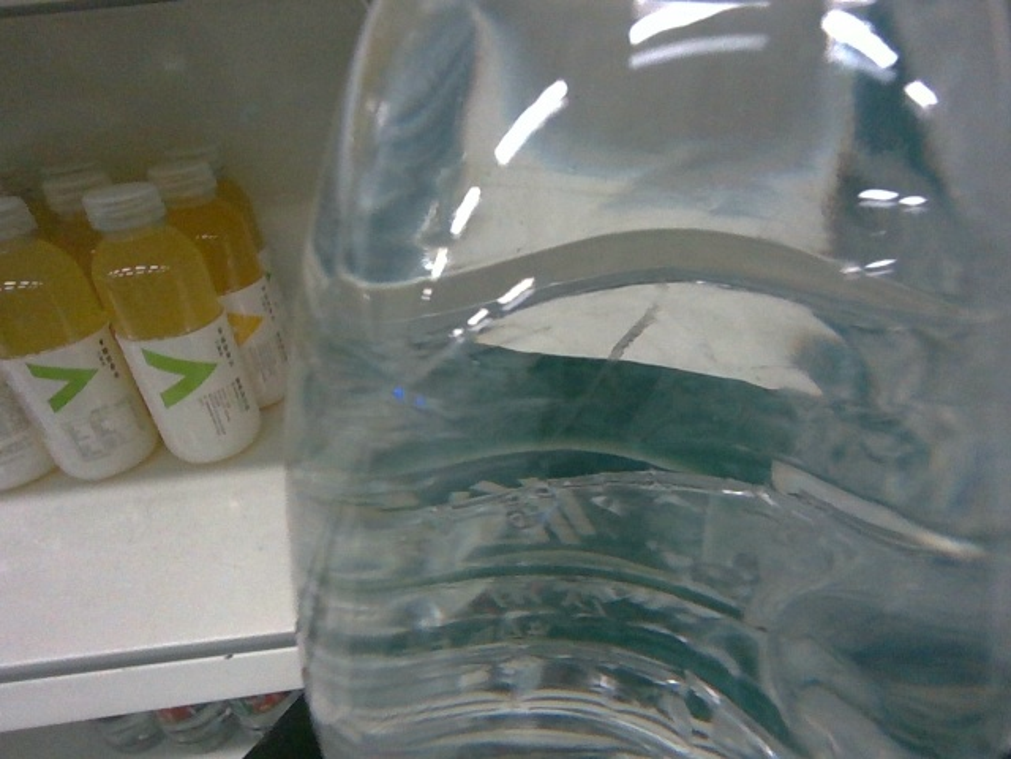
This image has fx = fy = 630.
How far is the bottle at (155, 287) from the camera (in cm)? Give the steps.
True size ≈ 18.3 cm
Edges: (112, 185), (226, 456)
Size in pixels = √((226 - 112)² + (456 - 185)²) = 294 px
Depth = focal length · true size / size in pixels = 630 · 18.3 / 294 = 39.2 cm
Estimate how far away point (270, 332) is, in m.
0.455
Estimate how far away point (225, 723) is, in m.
0.565
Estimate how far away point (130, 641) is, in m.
0.318
